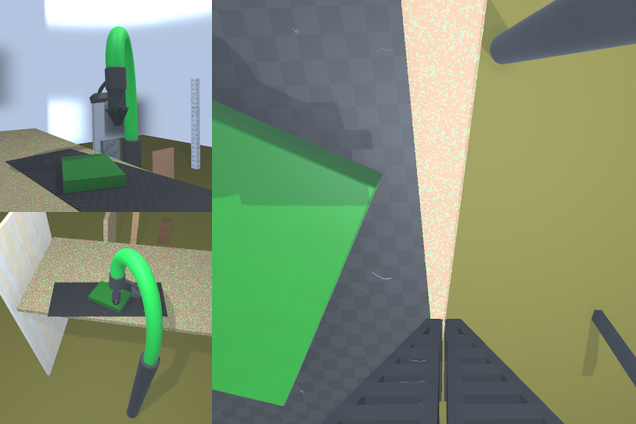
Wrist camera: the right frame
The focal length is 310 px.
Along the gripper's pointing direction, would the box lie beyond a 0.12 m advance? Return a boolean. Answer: false
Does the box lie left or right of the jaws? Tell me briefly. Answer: Confirmed: left.
